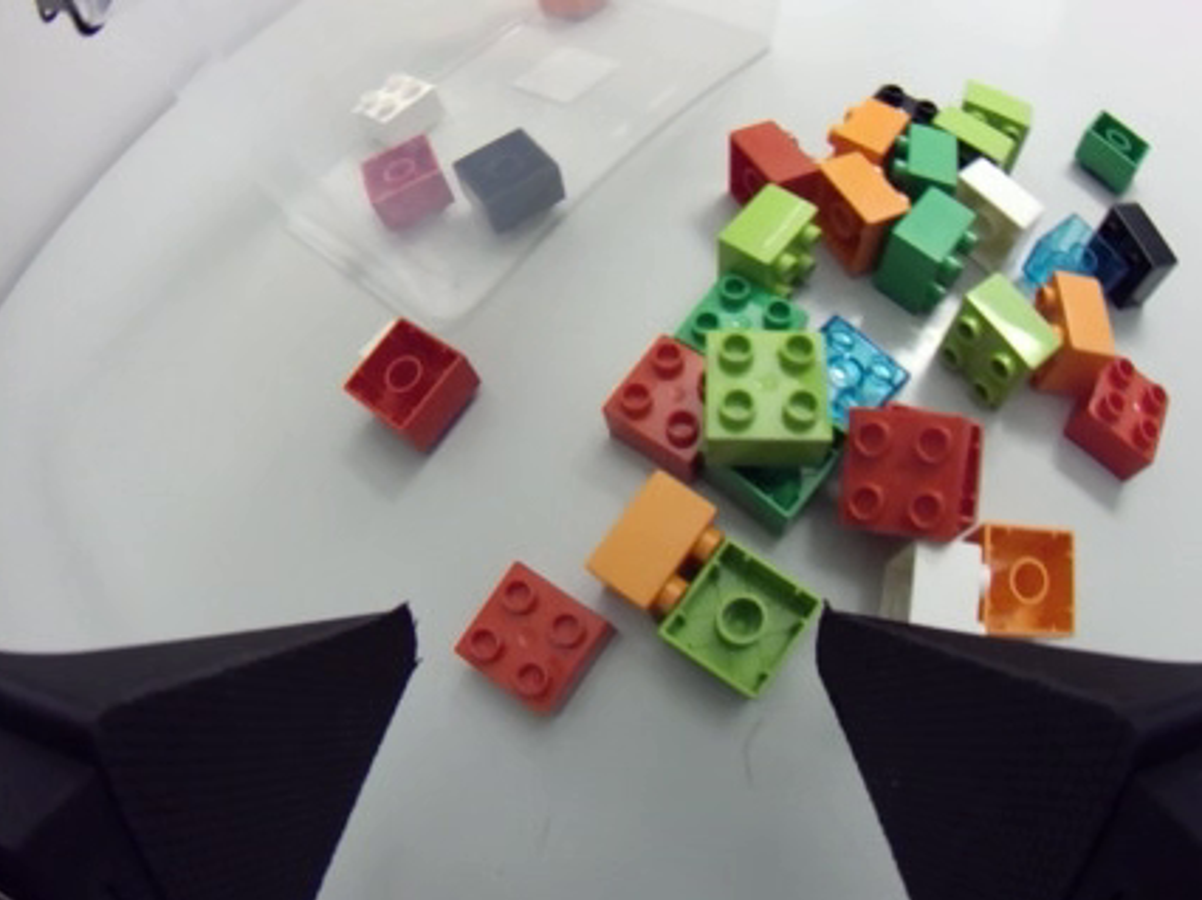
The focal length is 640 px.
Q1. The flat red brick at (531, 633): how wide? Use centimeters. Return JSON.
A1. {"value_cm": 3.3}

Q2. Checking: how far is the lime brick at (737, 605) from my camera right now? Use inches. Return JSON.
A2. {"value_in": 6.4}

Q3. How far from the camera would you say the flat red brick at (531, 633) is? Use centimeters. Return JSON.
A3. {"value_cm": 16.6}

